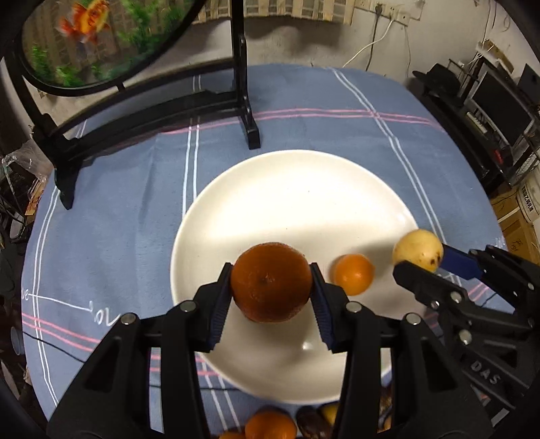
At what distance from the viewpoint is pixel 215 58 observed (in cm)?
69.3

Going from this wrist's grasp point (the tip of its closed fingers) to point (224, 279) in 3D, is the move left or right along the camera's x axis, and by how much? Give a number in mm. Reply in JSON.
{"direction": "left", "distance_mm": 23}

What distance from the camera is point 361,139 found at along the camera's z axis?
0.274 meters

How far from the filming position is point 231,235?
203 millimetres

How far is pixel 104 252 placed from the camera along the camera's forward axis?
0.192 m

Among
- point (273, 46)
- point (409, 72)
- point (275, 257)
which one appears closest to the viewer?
point (275, 257)

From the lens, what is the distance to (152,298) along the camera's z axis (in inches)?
6.90

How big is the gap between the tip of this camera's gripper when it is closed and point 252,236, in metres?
0.078

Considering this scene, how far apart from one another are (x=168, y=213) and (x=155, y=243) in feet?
0.130

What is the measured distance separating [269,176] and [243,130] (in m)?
0.108

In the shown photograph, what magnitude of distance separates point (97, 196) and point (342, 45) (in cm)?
106.1

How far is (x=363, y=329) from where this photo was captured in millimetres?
61

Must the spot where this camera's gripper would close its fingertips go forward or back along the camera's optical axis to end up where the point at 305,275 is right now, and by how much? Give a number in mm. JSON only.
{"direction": "back", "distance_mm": 29}

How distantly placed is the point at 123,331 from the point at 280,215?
0.182 metres

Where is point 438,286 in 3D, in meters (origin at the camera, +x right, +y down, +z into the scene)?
(0.093, 0.040, 0.081)

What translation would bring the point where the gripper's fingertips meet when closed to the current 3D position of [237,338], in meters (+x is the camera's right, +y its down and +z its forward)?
(-0.028, 0.074, 0.026)

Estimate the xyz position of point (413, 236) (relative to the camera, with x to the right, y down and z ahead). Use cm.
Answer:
(9.4, 1.4, 11.1)

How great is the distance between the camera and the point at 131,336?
0.053 m

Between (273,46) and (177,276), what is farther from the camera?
(273,46)

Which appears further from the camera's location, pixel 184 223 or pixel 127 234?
pixel 127 234

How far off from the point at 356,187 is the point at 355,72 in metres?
0.363

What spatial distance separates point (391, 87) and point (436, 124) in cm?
14.1

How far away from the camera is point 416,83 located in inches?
31.66

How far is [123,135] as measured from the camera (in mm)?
252

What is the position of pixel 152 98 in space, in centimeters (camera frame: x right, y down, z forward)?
(-25.0, -24.6, 33.8)

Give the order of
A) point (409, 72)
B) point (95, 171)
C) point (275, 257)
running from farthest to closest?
point (409, 72), point (95, 171), point (275, 257)

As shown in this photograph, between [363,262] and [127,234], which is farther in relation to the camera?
[127,234]
